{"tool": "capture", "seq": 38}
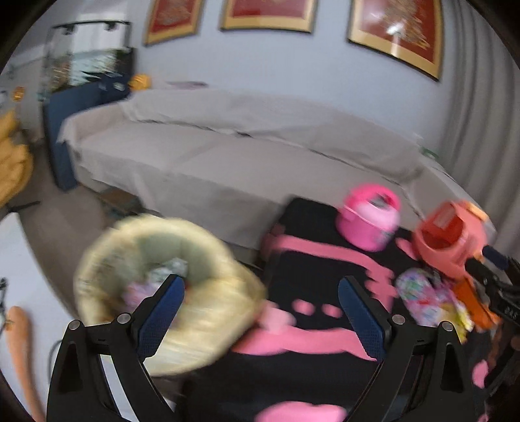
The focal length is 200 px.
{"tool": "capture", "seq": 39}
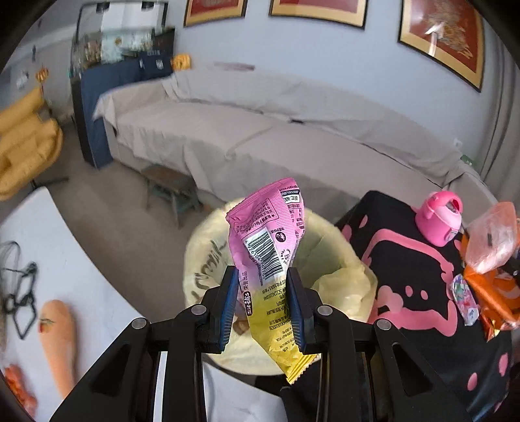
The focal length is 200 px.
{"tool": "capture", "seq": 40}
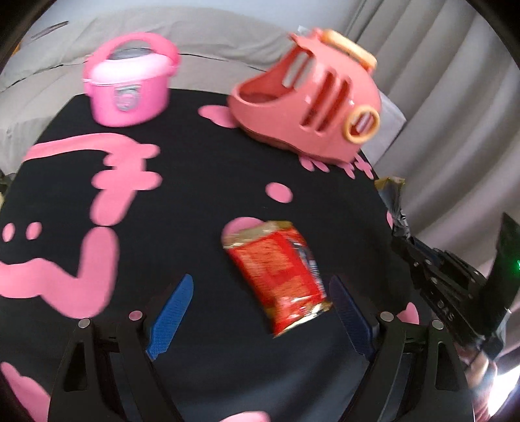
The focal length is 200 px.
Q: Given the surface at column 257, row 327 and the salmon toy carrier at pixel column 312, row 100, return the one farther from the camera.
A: The salmon toy carrier at pixel column 312, row 100
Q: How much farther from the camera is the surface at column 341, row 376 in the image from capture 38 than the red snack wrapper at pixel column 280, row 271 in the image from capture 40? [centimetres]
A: 2.9 centimeters
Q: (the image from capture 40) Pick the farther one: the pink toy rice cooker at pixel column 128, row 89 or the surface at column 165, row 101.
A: The surface at column 165, row 101
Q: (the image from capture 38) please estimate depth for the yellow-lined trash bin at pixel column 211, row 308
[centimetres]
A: 20.5 centimeters
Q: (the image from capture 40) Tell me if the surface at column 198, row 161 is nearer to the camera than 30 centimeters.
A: Yes
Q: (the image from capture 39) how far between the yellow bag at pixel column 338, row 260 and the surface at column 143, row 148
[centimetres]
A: 114.8 centimeters
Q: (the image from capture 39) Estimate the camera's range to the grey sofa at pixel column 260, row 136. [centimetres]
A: 83.4 centimeters
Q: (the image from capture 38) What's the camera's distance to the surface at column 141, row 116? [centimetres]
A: 129.1 centimeters
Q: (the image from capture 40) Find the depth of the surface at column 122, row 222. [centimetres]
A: 13.6 centimeters
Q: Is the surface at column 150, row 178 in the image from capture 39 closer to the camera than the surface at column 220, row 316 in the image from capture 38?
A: No
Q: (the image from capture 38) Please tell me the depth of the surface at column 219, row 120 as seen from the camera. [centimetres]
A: 114.1 centimeters
